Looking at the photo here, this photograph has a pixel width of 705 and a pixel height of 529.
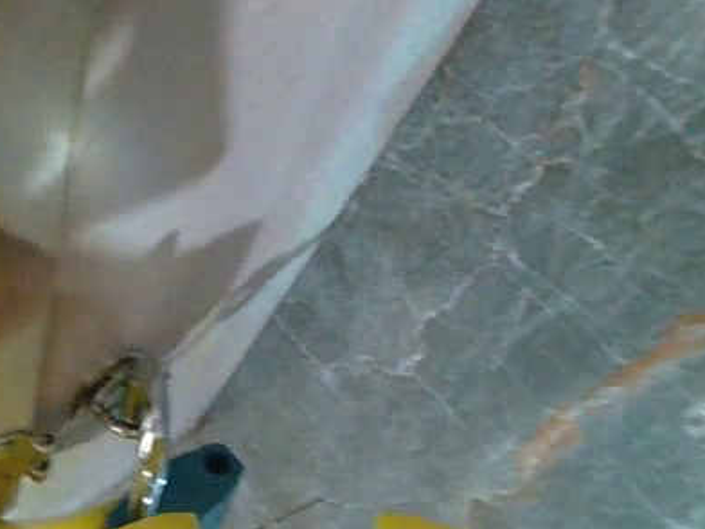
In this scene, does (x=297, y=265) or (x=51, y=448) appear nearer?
(x=51, y=448)

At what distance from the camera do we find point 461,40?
0.11m

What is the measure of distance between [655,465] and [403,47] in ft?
0.26

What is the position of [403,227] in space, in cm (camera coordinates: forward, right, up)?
(13.4, 0.9, 0.7)

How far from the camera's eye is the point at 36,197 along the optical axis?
0.208 ft

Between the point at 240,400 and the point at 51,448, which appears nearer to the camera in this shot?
the point at 51,448

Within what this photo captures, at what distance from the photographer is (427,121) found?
0.12m

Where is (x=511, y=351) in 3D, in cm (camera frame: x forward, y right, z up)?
(12.9, 2.8, -1.6)

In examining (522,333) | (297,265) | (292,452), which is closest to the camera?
(522,333)

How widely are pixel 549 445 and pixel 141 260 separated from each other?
83 millimetres

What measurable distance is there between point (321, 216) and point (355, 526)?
0.09 meters

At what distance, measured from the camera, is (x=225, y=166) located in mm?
90

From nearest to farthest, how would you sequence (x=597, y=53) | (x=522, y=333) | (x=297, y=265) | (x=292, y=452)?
(x=597, y=53)
(x=522, y=333)
(x=297, y=265)
(x=292, y=452)

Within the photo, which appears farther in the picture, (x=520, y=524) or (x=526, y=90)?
(x=520, y=524)

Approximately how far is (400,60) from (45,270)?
0.06m

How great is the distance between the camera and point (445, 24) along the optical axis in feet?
0.34

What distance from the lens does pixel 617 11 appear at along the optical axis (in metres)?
0.10

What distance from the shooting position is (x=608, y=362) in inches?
4.60

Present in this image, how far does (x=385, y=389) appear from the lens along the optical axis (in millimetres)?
155

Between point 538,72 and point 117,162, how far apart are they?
64 millimetres

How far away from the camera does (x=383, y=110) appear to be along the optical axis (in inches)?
4.59

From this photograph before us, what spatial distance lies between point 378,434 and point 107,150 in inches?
4.44

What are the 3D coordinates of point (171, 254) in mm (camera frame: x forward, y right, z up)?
(98, -26, 1)
